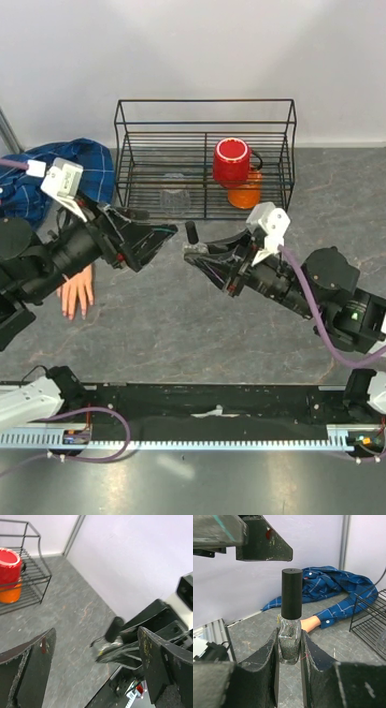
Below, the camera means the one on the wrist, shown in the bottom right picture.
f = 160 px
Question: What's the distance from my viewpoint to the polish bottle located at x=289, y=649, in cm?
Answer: 11.8

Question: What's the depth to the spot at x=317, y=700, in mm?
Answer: 62

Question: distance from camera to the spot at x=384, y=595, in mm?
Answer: 734

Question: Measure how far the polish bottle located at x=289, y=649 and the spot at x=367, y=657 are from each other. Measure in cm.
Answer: 49.6

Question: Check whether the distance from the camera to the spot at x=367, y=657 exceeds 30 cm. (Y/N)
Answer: Y

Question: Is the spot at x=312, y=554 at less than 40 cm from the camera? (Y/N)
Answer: N

